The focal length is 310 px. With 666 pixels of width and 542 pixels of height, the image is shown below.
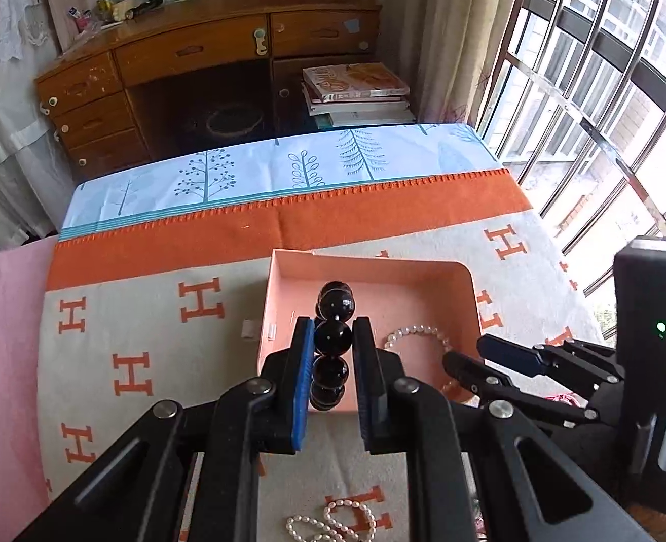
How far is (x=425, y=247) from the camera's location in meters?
0.327

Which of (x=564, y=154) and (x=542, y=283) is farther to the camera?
(x=564, y=154)

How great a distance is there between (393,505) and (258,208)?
0.331 meters

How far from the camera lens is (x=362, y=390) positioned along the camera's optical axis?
0.274 ft

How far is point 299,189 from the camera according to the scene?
1.186 ft

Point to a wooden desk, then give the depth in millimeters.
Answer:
[198,63], 720 millimeters

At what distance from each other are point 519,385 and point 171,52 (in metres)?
1.077

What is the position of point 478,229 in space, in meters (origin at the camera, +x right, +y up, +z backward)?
(0.174, 0.047, -0.342)

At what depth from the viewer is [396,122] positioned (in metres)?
0.734

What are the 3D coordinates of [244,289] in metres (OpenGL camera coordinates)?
(-0.086, -0.018, -0.295)

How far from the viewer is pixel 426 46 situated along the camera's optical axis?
0.567 meters

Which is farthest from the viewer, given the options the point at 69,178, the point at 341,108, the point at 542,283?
the point at 69,178

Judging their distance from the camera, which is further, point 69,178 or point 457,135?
point 69,178

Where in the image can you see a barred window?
[646, 99]

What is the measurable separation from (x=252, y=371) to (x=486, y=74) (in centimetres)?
64.0

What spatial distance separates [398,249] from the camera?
324mm

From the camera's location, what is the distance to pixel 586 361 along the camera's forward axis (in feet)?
0.472

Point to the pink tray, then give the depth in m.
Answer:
(376, 286), 0.297 m

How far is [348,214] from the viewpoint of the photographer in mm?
344

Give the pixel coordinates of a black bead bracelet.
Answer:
(333, 338)

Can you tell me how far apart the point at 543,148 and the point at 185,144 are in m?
1.230

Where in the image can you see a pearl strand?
(330, 538)
